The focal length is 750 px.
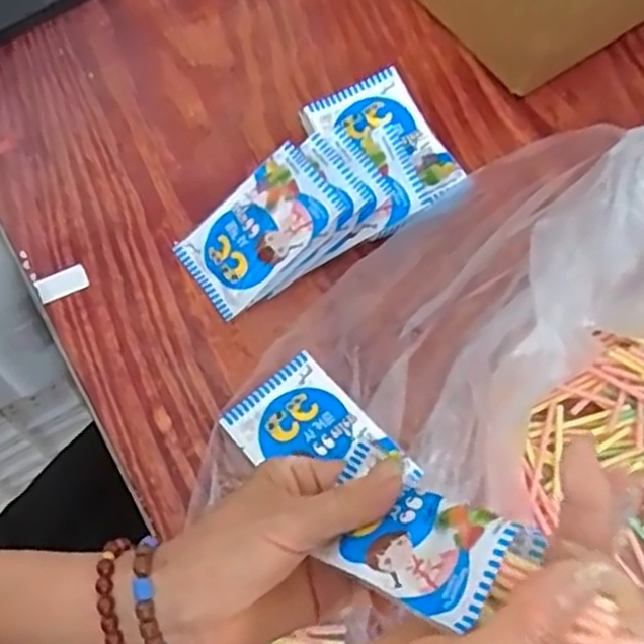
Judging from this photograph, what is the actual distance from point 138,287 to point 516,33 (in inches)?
11.81

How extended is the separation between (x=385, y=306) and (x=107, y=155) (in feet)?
0.74

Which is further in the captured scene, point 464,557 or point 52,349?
point 52,349

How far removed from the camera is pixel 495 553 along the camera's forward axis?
0.901 ft

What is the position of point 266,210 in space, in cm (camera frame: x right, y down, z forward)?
(-3.5, -7.0, 47.7)

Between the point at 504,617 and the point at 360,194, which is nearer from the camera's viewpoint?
the point at 504,617

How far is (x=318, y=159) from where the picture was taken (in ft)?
1.60

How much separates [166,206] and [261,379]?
0.14 m

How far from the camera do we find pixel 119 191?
0.52 meters

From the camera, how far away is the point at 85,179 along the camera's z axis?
20.26 inches

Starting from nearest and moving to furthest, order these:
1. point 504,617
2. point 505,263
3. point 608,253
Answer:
point 504,617, point 608,253, point 505,263

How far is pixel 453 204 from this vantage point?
1.516ft

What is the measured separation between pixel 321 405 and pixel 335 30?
0.29 meters

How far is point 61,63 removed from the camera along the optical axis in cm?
55.9

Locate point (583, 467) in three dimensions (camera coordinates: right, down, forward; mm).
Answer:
(96, 54, 282)

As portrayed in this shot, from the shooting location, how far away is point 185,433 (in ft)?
1.46

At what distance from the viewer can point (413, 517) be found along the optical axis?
313 mm

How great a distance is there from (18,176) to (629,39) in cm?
45.5

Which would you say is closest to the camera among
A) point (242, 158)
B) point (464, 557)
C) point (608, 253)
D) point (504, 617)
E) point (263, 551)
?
point (504, 617)

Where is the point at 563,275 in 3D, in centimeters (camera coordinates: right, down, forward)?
(11.9, -2.2, 38.4)

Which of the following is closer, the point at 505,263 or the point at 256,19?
the point at 505,263

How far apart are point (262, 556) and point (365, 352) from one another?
6.96 inches

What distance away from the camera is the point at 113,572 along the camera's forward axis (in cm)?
31.8
